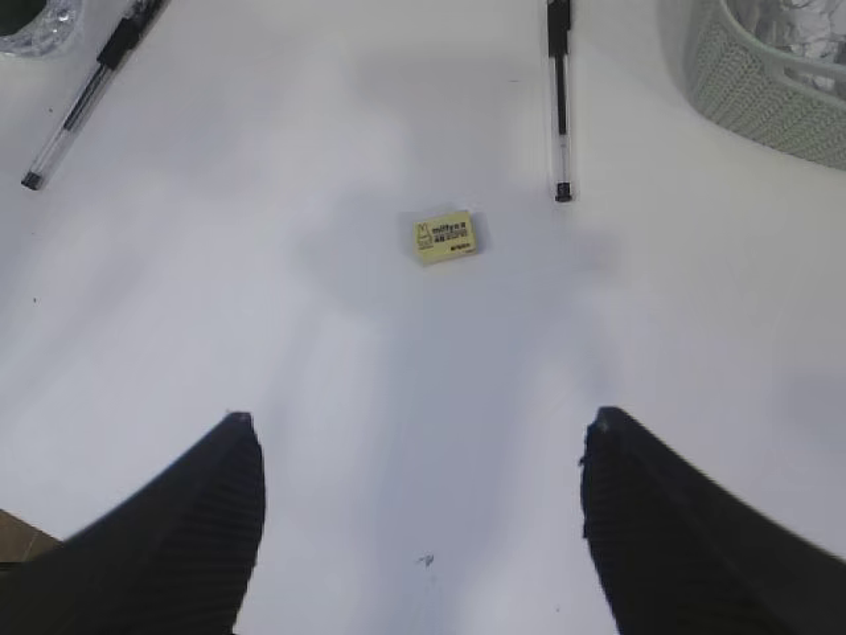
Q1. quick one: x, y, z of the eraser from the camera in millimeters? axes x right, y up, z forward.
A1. (10, 29, 338)

